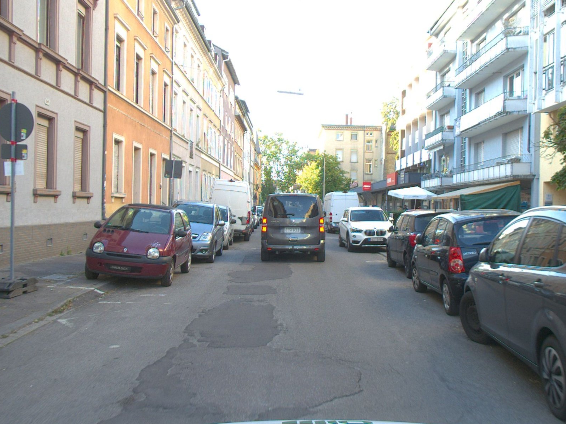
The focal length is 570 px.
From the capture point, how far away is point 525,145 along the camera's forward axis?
85.2 ft

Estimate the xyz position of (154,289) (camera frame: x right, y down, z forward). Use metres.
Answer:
(-2.41, 1.38, 10.77)

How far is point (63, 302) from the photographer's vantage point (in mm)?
8748

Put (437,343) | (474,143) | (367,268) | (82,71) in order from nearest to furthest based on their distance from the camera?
(437,343)
(367,268)
(82,71)
(474,143)

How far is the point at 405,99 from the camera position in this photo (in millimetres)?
79136

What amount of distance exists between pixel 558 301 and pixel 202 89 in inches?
1440

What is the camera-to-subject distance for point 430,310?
897cm

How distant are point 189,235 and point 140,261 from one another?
7.91ft

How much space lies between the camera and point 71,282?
35.2ft

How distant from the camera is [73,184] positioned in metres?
16.0

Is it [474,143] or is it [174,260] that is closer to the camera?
[174,260]

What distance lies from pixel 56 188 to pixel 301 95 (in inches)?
664

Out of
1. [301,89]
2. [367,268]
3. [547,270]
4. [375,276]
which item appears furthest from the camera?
[301,89]

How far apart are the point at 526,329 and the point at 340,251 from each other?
16082 mm

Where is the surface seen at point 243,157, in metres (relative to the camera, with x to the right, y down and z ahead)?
(-5.03, -6.64, 73.56)

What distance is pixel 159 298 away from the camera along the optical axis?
32.0ft

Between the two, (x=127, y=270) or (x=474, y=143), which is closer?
(x=127, y=270)

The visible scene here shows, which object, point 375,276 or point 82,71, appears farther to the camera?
point 82,71

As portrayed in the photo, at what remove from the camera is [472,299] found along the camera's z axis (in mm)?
7039

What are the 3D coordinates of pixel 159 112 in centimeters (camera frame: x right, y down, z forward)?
(-565, -433, 2622)

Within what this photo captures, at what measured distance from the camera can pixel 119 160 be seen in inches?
813

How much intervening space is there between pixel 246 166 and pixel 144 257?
7000 centimetres

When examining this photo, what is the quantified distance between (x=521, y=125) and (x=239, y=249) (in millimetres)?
14626
